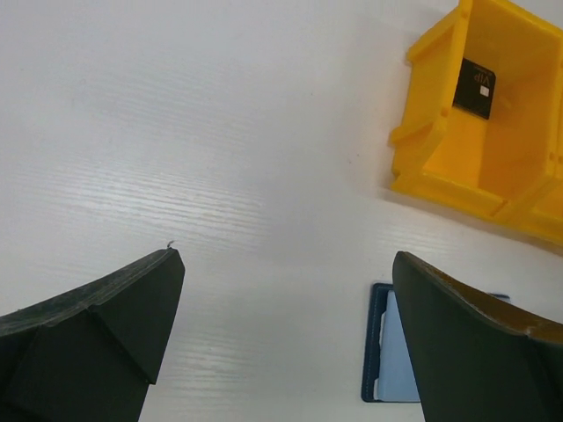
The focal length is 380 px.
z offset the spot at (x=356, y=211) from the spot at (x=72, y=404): 10.3in
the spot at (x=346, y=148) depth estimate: 13.7in
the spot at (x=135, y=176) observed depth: 11.7in
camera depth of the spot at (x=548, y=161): 12.2in
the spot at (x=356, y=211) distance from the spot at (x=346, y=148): 2.3in
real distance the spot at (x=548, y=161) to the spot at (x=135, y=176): 13.3in
